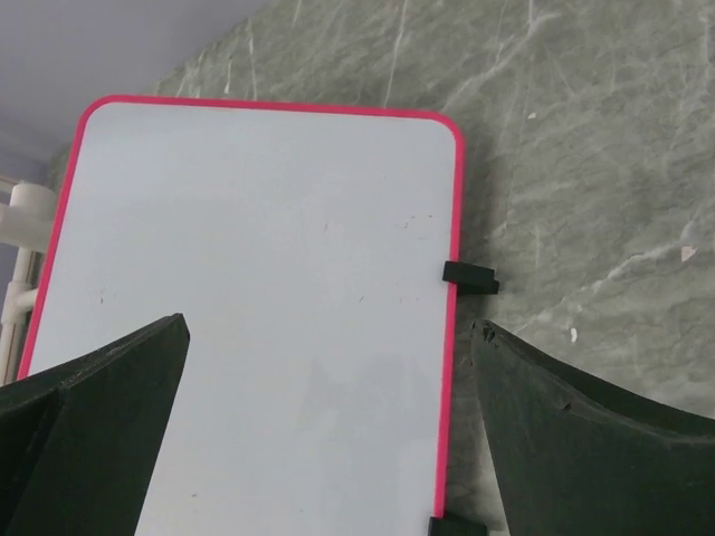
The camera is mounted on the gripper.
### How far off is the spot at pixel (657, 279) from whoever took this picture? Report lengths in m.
0.273 meters.

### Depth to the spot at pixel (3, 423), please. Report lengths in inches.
2.7 inches.

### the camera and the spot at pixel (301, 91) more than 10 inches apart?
Yes.

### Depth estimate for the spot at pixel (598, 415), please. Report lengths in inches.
2.9 inches.

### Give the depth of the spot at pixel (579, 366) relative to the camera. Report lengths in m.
0.285 meters.

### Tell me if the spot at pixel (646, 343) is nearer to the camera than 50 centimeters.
Yes.

